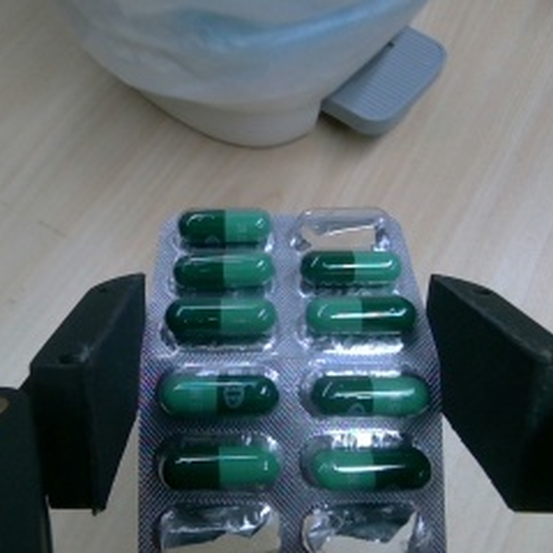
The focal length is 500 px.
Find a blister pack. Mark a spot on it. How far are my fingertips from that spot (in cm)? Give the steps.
Where the fingertips would meet: pixel (284, 310), depth ≈ 11.4 cm
Blister pack: pixel (291, 392), depth ≈ 8.4 cm
Ahead = object depth − fingertip depth = 8.4 − 11.4 = -3.0 cm
Right of the fingertips ≈ -0.1 cm
Down from the fingertips ≈ 1.2 cm
Distance = √(ahead² + right² + down²) = √((-3.0)² + (-0.1)² + 1.2²) = 3.2 cm
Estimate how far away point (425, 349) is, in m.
0.090
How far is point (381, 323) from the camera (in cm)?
8.6
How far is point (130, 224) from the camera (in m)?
0.257
